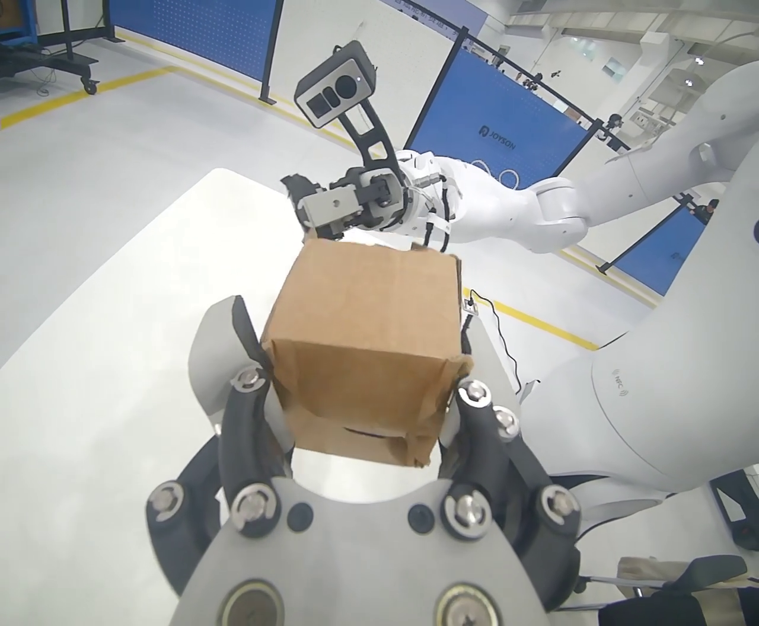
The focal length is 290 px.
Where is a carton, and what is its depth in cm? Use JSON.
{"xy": [367, 319], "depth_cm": 10.0}
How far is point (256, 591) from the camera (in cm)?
4.8
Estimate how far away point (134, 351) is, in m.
0.356
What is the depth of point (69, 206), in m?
1.134
